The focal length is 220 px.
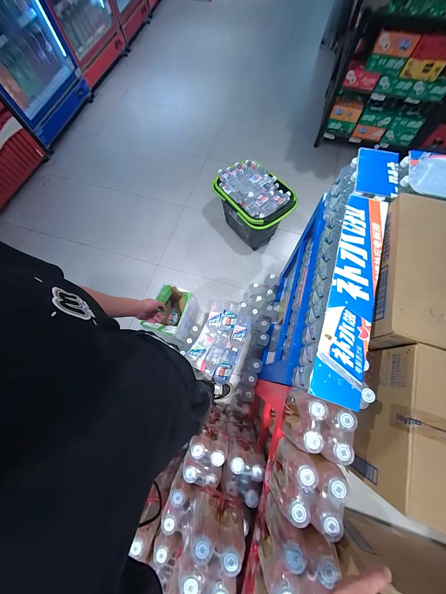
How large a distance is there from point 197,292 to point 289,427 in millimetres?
1153

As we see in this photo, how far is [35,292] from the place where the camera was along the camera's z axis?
0.780 feet

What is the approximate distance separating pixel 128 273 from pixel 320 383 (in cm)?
160.4

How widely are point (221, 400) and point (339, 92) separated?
236.1 centimetres

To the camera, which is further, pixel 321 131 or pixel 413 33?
pixel 321 131

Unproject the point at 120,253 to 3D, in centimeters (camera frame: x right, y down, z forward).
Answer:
(-82.0, -34.7, 172.9)

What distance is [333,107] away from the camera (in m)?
1.692

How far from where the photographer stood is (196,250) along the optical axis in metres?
1.763

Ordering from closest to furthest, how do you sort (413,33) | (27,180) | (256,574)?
(256,574)
(413,33)
(27,180)

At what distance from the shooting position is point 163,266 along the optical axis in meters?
1.725

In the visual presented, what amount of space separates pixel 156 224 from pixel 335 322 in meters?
1.739

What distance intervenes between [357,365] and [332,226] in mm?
451

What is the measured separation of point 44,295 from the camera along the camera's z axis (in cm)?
24.4

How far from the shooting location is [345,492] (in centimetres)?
43.1

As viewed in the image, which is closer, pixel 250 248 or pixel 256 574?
pixel 256 574

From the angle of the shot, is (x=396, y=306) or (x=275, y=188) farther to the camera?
(x=275, y=188)

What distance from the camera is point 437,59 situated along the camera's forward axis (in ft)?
4.249

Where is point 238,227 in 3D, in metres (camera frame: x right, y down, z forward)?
(0.115, -0.510, 1.579)

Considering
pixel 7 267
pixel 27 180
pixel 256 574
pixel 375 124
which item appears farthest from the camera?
pixel 27 180

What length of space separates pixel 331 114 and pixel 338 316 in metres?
2.028

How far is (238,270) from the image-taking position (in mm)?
1645

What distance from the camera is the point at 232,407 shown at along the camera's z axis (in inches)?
52.28

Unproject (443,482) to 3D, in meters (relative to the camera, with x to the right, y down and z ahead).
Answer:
(0.401, 0.338, 0.393)
